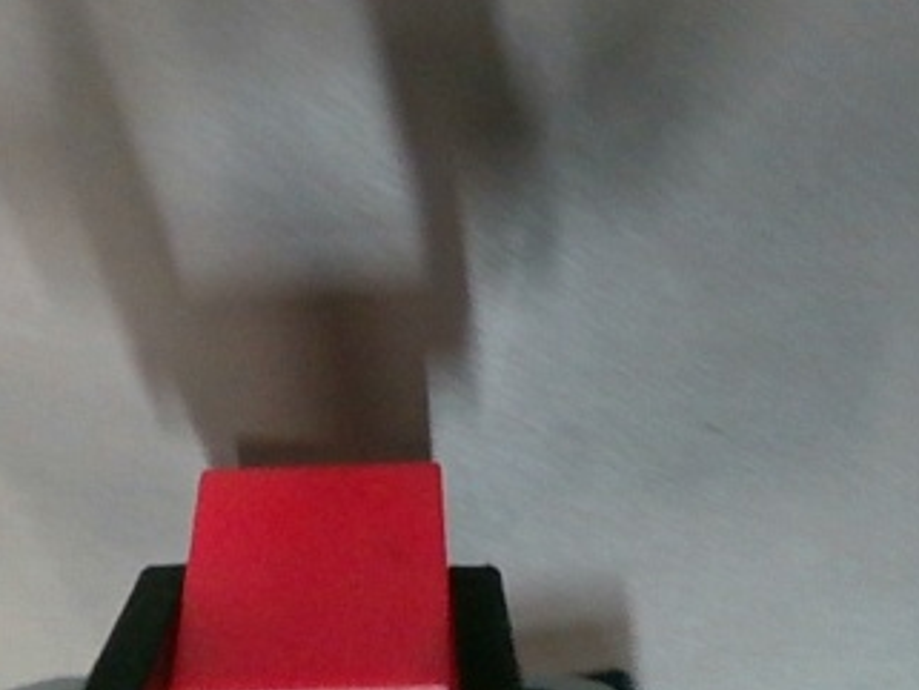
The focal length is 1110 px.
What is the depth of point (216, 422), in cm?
17.7
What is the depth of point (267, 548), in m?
0.15
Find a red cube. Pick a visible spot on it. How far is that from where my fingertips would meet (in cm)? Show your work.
Where the fingertips would meet: at (320, 622), depth ≈ 16.4 cm
Red cube: at (313, 685), depth ≈ 13.7 cm
Forward = object depth - fingertip depth = 13.7 - 16.4 = -2.7 cm
Right of the fingertips ≈ 0.1 cm
Down from the fingertips ≈ -0.2 cm
Distance = √(forward² + right² + down²) = √((-2.7)² + 0.1² + (-0.2)²) = 2.7 cm
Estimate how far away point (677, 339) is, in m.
0.17
